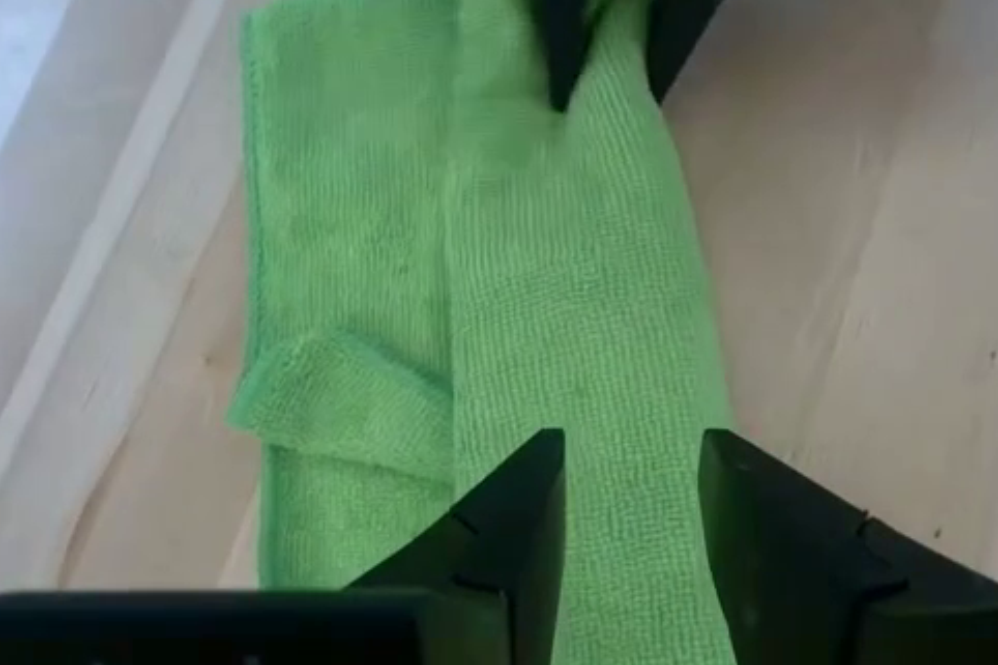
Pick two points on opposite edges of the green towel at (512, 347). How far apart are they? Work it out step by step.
Physical size ~ 13.7 cm
Edges: (246, 359), (714, 338)
Size in pixels = sqrt((714 - 246)**2 + (359 - 338)**2) = 468 px
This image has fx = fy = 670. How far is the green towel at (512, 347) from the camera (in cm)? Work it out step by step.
Depth = focal length * physical size / size in pixels = 670 * 13.7 / 468 = 19.6 cm
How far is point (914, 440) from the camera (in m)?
0.169
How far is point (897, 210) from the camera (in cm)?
17.9
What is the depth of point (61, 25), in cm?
23.7
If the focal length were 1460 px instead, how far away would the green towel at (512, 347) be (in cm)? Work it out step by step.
Depth = focal length * physical size / size in pixels = 1460 * 13.7 / 468 = 42.7 cm
